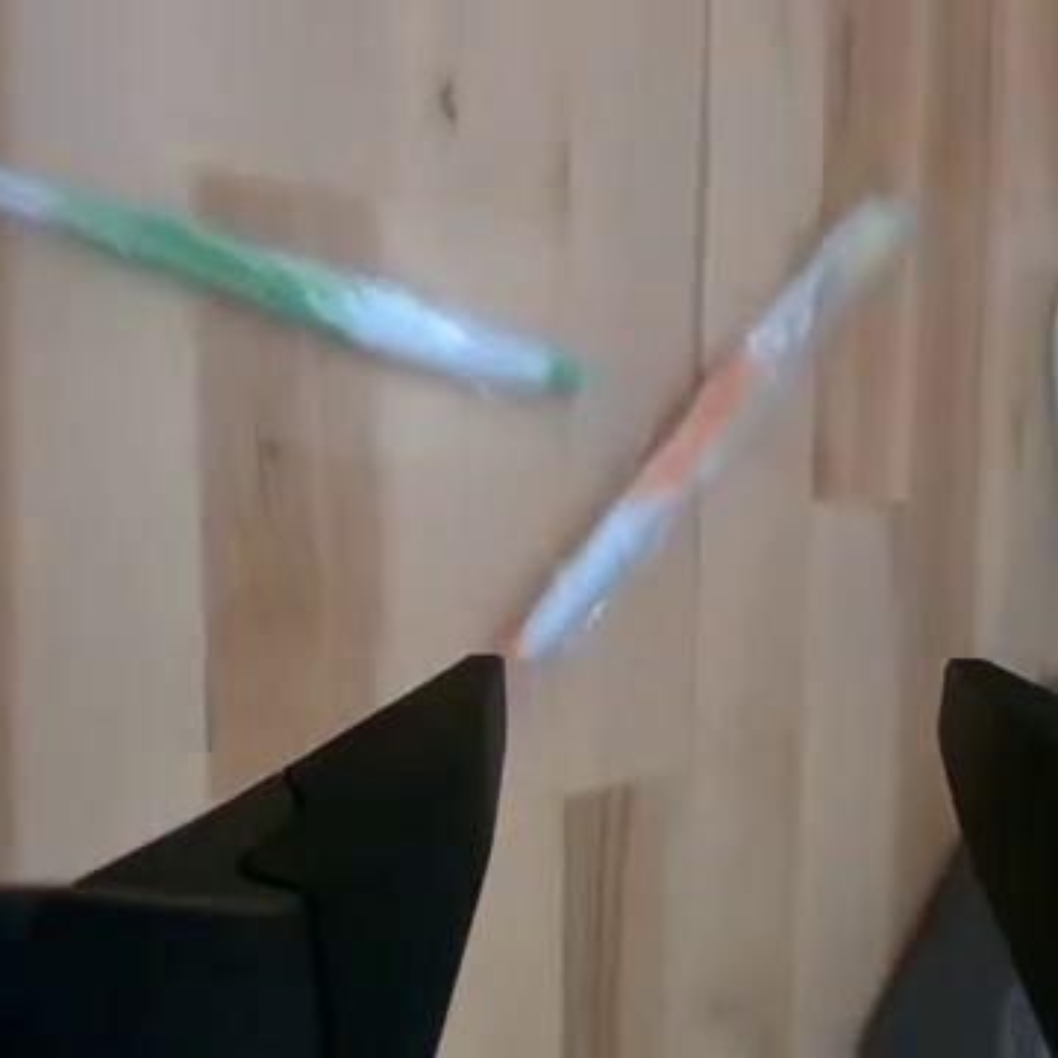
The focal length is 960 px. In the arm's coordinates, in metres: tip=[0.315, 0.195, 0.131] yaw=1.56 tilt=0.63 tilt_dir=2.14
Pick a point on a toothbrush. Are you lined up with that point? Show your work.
Toothbrush: at (736, 395)
Spot straight below the gripper: (377, 592)
Gap right in the picture: about 0.106 m
Gap up in the picture: about 0.053 m
Picture right, in the arm's axes = (cos(yaw), sin(yaw)) = (cos(1.56), sin(1.56)) = (0.011, 1.000)
Picture up, in the arm's axes = (-sin(yaw), cos(yaw)) = (-1.000, 0.011)
Move = gap right * picture right + gap up * picture up = 0.106 * (0.011, 1.000) + 0.053 * (-1.000, 0.011) = (-0.052, 0.107) m
Target = tip + move = (0.315, 0.195) + (-0.052, 0.107) = (0.263, 0.302) m
Distance to move = sqrt((-0.052)^2 + 0.107^2) = 0.119 m
Lined up (within 0.02 m)? 0.119 >= 0.02, so no
